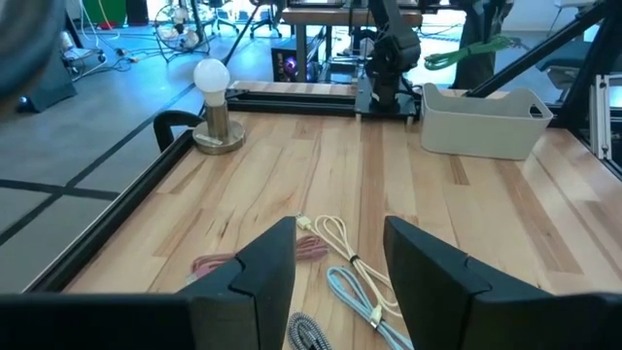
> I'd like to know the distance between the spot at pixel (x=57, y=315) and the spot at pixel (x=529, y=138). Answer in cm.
61.1 cm
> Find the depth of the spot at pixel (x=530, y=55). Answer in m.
0.557 m
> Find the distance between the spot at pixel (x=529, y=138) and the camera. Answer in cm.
50.8 cm
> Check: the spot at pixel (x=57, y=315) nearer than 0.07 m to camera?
yep
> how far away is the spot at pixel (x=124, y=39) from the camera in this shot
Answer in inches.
170.5 in
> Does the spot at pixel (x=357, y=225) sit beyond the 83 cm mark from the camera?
nope
